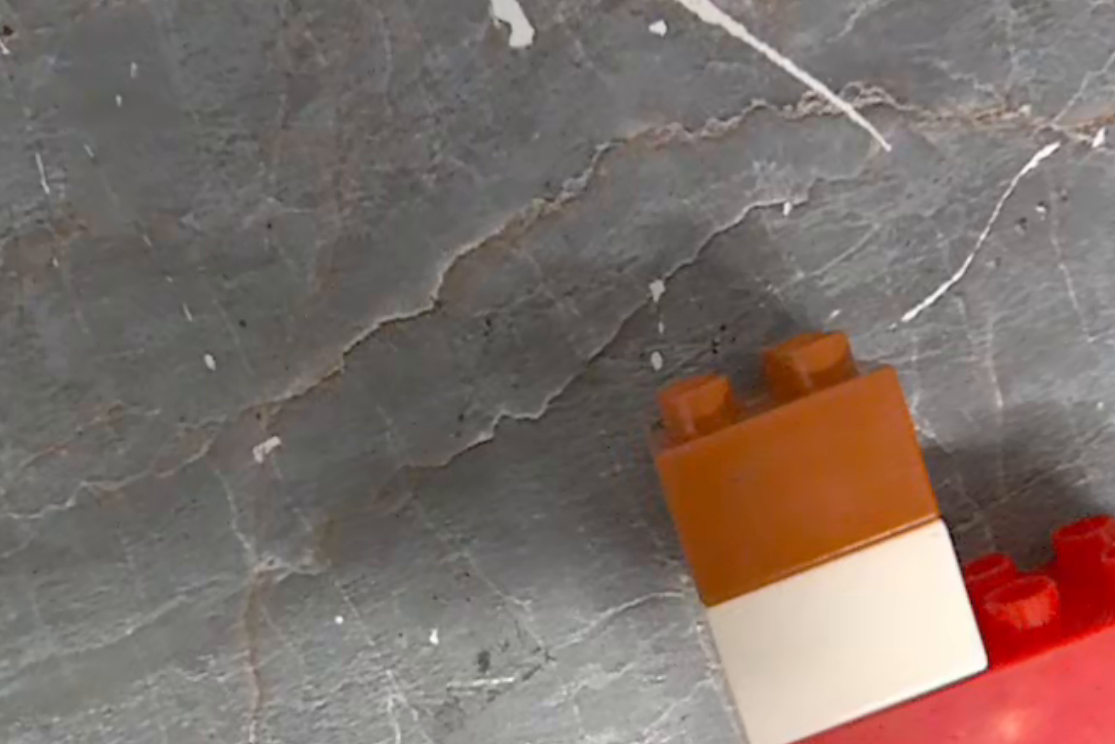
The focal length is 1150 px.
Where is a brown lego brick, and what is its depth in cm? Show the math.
Location: (788, 478)
Edges: (668, 503), (910, 415)
Span in pixels = √((910 - 668)² + (503 - 415)²) = 258 px
True span ≈ 3.1 cm
Distance from the camera = focal length · true span / span in pixels = 1150 · 3.1 / 258 = 13.8 cm
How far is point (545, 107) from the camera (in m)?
0.165
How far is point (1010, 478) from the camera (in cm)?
17.1
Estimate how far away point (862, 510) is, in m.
0.140
